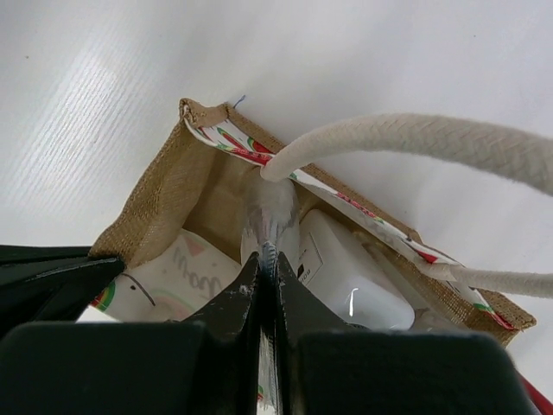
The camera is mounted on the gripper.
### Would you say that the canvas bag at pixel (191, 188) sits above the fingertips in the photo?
Yes

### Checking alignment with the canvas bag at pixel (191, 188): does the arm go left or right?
Left

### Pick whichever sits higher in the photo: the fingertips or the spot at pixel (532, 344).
The fingertips

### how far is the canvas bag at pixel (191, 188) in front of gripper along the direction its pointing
8.4 cm

